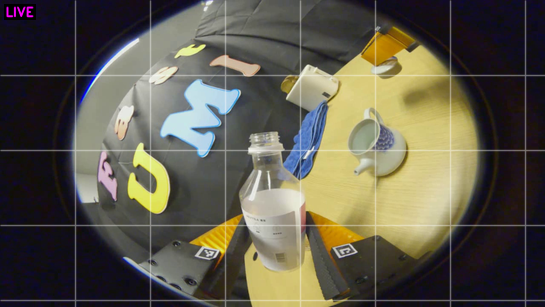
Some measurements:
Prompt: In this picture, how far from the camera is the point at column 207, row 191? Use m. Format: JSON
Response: {"answer_m": 0.519}

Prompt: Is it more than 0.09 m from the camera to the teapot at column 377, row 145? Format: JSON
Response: {"answer": true}

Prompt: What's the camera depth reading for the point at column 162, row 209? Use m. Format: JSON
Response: {"answer_m": 0.450}

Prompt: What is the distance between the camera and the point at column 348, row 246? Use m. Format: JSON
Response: {"answer_m": 0.057}

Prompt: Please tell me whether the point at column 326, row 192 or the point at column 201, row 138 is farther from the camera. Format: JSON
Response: {"answer": "point at column 201, row 138"}

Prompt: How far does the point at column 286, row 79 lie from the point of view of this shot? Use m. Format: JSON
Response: {"answer_m": 0.514}

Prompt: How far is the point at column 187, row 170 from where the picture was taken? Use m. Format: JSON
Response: {"answer_m": 0.510}

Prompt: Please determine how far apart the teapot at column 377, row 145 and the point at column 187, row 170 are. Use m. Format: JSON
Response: {"answer_m": 0.628}

